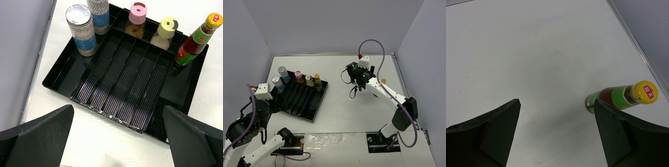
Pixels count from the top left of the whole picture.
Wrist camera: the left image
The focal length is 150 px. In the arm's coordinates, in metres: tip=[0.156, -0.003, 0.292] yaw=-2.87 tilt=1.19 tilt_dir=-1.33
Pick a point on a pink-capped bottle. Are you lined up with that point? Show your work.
Pink-capped bottle: pixel (137, 21)
Going straight down, the gripper lands at: (115, 127)
Error right in the image ≈ 0.053 m
Error up in the image ≈ 0.278 m
Image right, in the arm's axes = (cos(yaw), sin(yaw)) = (cos(-2.87), sin(-2.87)) = (-0.963, -0.268)
Image up, in the arm's axes = (-sin(yaw), cos(yaw)) = (0.268, -0.963)
Move = error right * image right + error up * image up = 0.053 * (-0.963, -0.268) + 0.278 * (0.268, -0.963) = (0.023, -0.282) m
Goal = tip + move = (0.156, -0.003) + (0.023, -0.282) = (0.179, -0.285) m
Distance to move = sqrt(0.023^2 + (-0.282)^2) = 0.283 m
Lined up (within 0.02 m)? 0.283 >= 0.02, so no
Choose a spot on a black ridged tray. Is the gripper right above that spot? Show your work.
Black ridged tray: pixel (117, 76)
Going straight down, the gripper lands at: (115, 127)
Error right in the image ≈ 0.004 m
Error up in the image ≈ 0.144 m
Image right, in the arm's axes = (cos(yaw), sin(yaw)) = (cos(-2.87), sin(-2.87)) = (-0.963, -0.268)
Image up, in the arm's axes = (-sin(yaw), cos(yaw)) = (0.268, -0.963)
Move = error right * image right + error up * image up = 0.004 * (-0.963, -0.268) + 0.144 * (0.268, -0.963) = (0.035, -0.140) m
Goal = tip + move = (0.156, -0.003) + (0.035, -0.140) = (0.191, -0.143) m
Distance to move = sqrt(0.035^2 + (-0.140)^2) = 0.144 m
Lined up (within 0.02 m)? 0.144 >= 0.02, so no
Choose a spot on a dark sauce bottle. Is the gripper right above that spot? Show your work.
Dark sauce bottle: pixel (196, 39)
Going straight down, the gripper lands at: (115, 127)
Error right in the image ≈ 0.185 m
Error up in the image ≈ 0.196 m
Image right, in the arm's axes = (cos(yaw), sin(yaw)) = (cos(-2.87), sin(-2.87)) = (-0.963, -0.268)
Image up, in the arm's axes = (-sin(yaw), cos(yaw)) = (0.268, -0.963)
Move = error right * image right + error up * image up = 0.185 * (-0.963, -0.268) + 0.196 * (0.268, -0.963) = (-0.126, -0.238) m
Goal = tip + move = (0.156, -0.003) + (-0.126, -0.238) = (0.030, -0.241) m
Distance to move = sqrt((-0.126)^2 + (-0.238)^2) = 0.269 m
Lined up (within 0.02 m)? 0.269 >= 0.02, so no
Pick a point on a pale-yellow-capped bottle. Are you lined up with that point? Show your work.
Pale-yellow-capped bottle: pixel (167, 31)
Going straight down, the gripper lands at: (115, 127)
Error right in the image ≈ 0.128 m
Error up in the image ≈ 0.236 m
Image right, in the arm's axes = (cos(yaw), sin(yaw)) = (cos(-2.87), sin(-2.87)) = (-0.963, -0.268)
Image up, in the arm's axes = (-sin(yaw), cos(yaw)) = (0.268, -0.963)
Move = error right * image right + error up * image up = 0.128 * (-0.963, -0.268) + 0.236 * (0.268, -0.963) = (-0.060, -0.262) m
Goal = tip + move = (0.156, -0.003) + (-0.060, -0.262) = (0.096, -0.265) m
Distance to move = sqrt((-0.060)^2 + (-0.262)^2) = 0.269 m
Lined up (within 0.02 m)? 0.269 >= 0.02, so no
